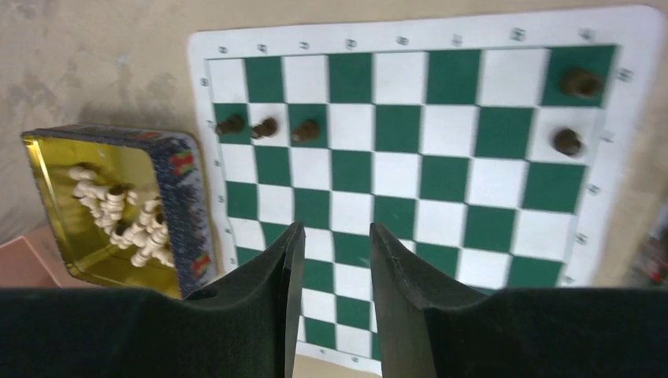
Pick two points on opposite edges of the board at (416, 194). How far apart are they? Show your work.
Physical size ~ 34.1 cm
Edges: (211, 207), (618, 183)
Size in pixels = sqrt((618 - 211)**2 + (207 - 183)**2) = 408 px
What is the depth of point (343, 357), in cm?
36.7
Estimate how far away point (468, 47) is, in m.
0.226
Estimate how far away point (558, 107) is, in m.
0.221
